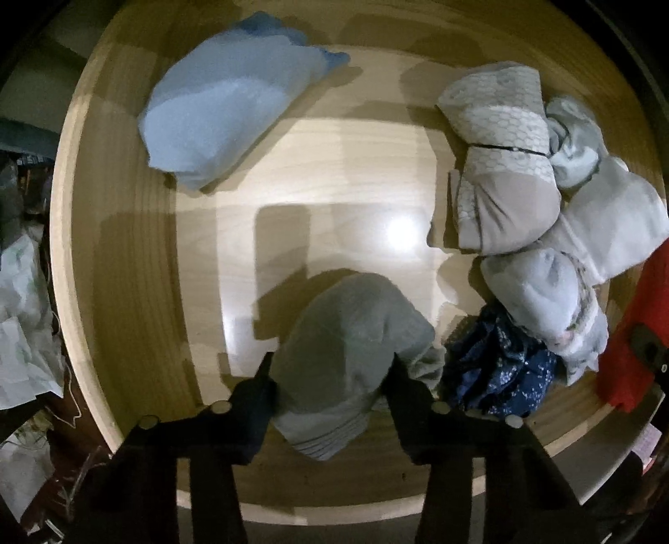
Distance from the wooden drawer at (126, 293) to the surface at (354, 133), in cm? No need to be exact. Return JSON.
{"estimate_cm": 11}
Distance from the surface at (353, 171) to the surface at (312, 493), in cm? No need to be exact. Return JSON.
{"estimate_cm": 14}
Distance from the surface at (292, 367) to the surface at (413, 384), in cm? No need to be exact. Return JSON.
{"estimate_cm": 5}
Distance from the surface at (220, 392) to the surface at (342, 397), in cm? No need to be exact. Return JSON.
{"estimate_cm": 7}
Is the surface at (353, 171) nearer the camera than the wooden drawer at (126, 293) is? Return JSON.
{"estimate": false}
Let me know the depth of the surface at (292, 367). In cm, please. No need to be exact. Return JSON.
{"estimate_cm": 10}
